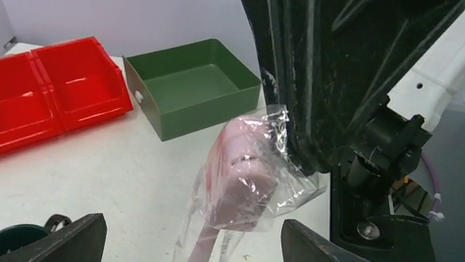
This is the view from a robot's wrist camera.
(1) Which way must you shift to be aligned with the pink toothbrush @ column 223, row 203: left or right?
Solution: right
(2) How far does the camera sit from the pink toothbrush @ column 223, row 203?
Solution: around 96mm
